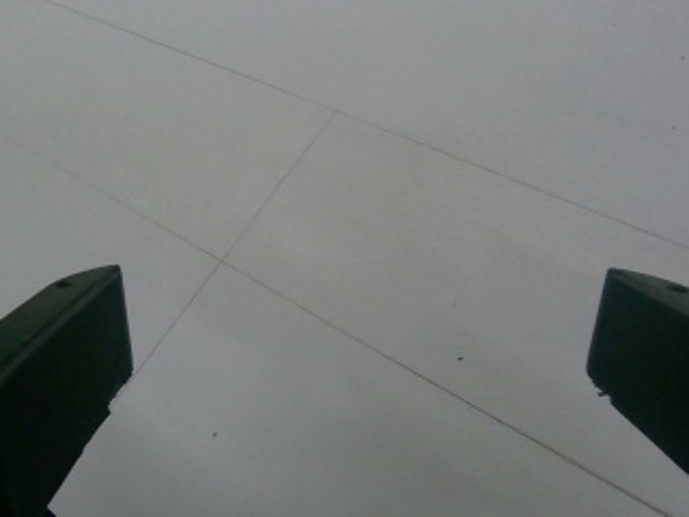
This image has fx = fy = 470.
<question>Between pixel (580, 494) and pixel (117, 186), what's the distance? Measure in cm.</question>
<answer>Straight line: 22.3 cm.</answer>
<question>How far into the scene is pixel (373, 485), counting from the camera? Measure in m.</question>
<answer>Its depth is about 0.154 m.</answer>
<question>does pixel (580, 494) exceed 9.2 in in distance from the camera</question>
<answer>Nope</answer>
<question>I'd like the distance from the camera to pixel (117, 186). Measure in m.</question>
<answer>The camera is 0.218 m from pixel (117, 186).</answer>
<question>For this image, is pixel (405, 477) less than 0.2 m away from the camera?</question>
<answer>Yep</answer>
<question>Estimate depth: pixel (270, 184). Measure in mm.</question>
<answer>Depth: 211 mm.</answer>
